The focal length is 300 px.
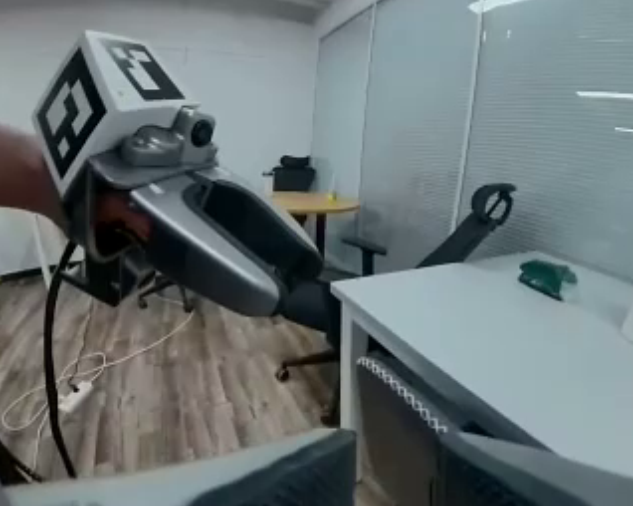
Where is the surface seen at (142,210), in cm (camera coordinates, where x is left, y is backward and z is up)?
(8.8, -15.0, 2.2)

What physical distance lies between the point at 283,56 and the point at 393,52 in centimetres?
157.6

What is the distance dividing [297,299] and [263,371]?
538mm

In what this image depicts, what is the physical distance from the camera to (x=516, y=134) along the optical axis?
1165 mm

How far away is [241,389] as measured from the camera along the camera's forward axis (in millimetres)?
1398

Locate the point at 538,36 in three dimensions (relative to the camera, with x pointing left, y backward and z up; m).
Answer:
(-0.929, -0.979, 1.043)

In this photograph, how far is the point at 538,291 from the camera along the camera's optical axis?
654mm

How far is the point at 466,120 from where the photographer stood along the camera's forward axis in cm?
142.2

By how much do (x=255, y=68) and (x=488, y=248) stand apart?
2972 mm

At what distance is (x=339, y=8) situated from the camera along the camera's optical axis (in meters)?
2.57

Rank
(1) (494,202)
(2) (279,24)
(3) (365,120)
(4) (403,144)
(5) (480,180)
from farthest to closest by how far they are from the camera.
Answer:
(2) (279,24) → (3) (365,120) → (4) (403,144) → (5) (480,180) → (1) (494,202)

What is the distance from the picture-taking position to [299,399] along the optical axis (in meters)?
1.33

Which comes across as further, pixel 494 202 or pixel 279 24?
pixel 279 24

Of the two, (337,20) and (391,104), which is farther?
(337,20)

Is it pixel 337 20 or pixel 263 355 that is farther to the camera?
pixel 337 20

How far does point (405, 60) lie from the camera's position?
6.019ft

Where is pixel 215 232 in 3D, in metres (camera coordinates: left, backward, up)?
(0.053, -0.162, 0.011)

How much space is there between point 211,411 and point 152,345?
0.71 m

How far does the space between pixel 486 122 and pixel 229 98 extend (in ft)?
8.65

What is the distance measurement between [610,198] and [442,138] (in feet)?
3.27

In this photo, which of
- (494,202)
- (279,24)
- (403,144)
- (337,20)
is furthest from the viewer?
(279,24)

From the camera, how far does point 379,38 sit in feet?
6.81

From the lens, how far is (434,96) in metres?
1.62
